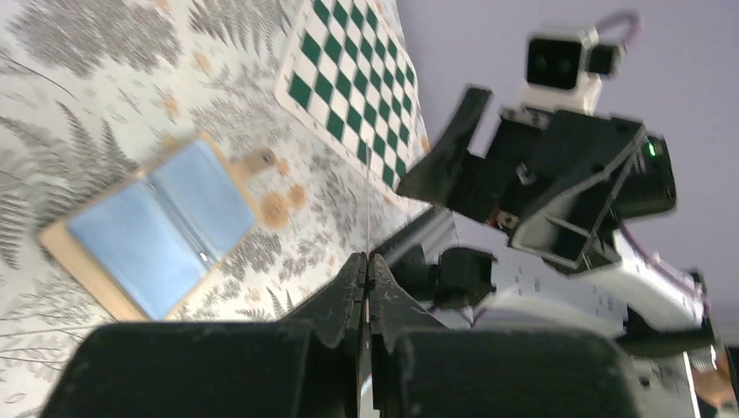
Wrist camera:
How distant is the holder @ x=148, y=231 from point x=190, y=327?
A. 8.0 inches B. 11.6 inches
B. 11.6 inches
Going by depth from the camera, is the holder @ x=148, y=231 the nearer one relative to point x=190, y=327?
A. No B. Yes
A. No
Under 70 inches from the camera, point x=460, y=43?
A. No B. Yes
B. Yes
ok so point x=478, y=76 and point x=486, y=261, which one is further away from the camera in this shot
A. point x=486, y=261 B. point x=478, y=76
B. point x=478, y=76
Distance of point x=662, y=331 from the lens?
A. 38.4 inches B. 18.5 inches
B. 18.5 inches
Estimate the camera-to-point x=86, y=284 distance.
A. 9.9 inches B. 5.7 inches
A. 9.9 inches
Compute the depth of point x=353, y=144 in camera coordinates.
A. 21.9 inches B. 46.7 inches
A. 21.9 inches
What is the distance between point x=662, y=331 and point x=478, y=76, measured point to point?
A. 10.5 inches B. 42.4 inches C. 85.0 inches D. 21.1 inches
D. 21.1 inches
